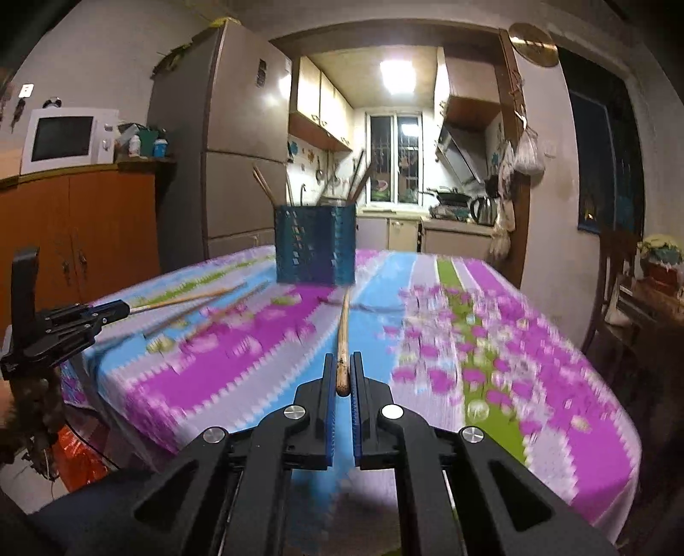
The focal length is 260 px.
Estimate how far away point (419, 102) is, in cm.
265.0
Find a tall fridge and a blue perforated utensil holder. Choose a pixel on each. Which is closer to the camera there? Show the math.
Tall fridge: at (222, 107), depth ≈ 78.1 cm
Blue perforated utensil holder: at (314, 238), depth ≈ 42.5 cm
Depths: 42.5 < 78.1
Closer to the camera: blue perforated utensil holder
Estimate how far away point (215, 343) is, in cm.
25.1
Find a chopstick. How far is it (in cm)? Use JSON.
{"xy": [343, 388], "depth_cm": 11.5}
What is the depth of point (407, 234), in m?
2.909
